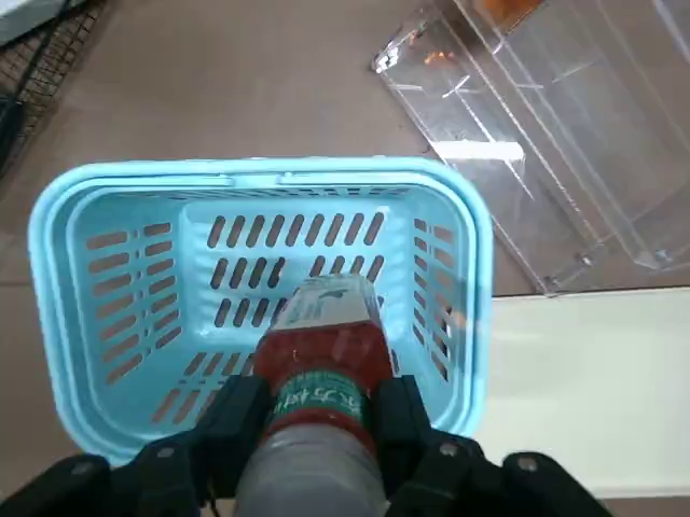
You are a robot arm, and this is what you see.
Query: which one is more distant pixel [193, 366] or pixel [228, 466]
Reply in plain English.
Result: Pixel [193, 366] sits farther back.
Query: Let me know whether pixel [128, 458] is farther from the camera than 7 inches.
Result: Yes
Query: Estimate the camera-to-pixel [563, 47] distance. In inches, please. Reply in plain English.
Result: That's 16.7 inches.
